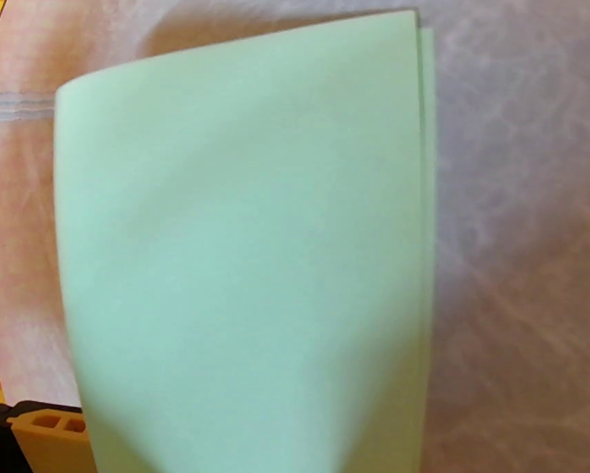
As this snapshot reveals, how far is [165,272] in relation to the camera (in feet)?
0.29

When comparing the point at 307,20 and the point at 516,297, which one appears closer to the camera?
the point at 516,297

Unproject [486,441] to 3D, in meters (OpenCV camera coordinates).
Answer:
(0.030, 0.031, 0.062)

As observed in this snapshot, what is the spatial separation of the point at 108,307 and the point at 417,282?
0.07 metres

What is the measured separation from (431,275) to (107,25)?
14.2cm

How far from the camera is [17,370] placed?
359 mm

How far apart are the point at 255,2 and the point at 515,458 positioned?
0.10m

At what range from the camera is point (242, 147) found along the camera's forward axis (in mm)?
80

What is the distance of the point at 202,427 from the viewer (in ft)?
0.30

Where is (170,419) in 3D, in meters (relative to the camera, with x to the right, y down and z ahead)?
(-0.028, 0.040, 0.094)

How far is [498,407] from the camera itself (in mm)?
60

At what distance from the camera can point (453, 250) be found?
6.4cm

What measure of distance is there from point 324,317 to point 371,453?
0.086 ft

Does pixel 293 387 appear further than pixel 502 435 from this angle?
Yes

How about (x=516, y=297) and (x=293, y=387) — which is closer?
(x=516, y=297)

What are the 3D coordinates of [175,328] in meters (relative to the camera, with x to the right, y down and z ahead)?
(-0.024, 0.018, 0.090)

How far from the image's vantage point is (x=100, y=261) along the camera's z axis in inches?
3.71

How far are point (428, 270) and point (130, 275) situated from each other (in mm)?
60

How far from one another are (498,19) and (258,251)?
55 millimetres

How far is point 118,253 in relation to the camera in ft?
0.30

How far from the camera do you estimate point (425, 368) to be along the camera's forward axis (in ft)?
0.22
